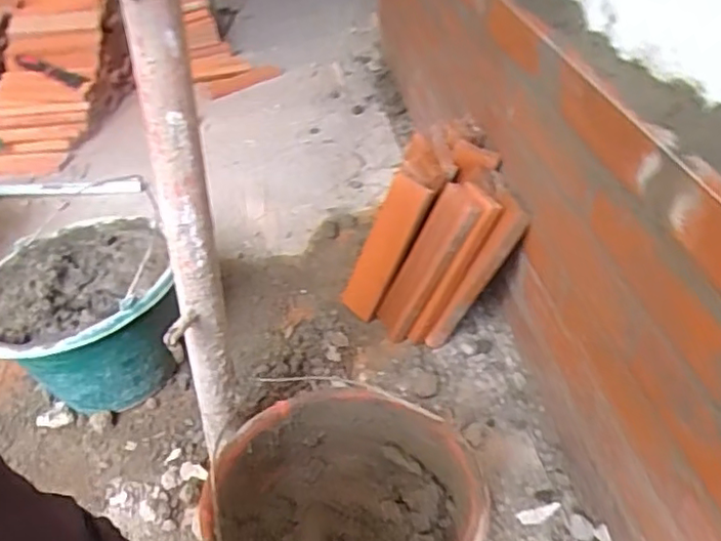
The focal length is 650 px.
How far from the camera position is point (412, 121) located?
59.42 inches

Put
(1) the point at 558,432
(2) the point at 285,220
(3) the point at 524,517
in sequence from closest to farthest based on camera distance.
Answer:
(3) the point at 524,517
(1) the point at 558,432
(2) the point at 285,220

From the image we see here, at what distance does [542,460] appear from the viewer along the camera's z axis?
2.515 ft

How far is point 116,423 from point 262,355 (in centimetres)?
21.4

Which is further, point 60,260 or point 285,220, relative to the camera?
point 285,220

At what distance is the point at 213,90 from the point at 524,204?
115.6 centimetres

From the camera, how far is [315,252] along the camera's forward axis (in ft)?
3.583

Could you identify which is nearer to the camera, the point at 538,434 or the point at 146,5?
the point at 146,5

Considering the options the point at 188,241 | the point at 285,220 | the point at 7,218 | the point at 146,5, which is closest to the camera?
the point at 146,5

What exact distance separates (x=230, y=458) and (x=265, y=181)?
83.5 centimetres

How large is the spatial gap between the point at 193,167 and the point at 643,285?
0.383m

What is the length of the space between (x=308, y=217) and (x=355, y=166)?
0.181 meters

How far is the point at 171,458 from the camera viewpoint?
785 millimetres

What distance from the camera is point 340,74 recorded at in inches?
65.29

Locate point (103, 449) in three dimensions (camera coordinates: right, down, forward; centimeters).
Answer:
(-32.4, 22.6, 79.4)

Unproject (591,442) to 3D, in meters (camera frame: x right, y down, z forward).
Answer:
(0.243, 0.181, 0.702)

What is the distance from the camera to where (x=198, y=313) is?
61.4cm

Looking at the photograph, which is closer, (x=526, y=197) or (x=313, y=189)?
(x=526, y=197)

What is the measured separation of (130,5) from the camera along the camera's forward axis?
1.417ft

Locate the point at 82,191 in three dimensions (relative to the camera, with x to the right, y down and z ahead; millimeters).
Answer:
(-567, -162, 1279)

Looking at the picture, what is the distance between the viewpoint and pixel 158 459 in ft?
2.559

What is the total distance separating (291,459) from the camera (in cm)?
66.8

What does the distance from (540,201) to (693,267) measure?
341 millimetres
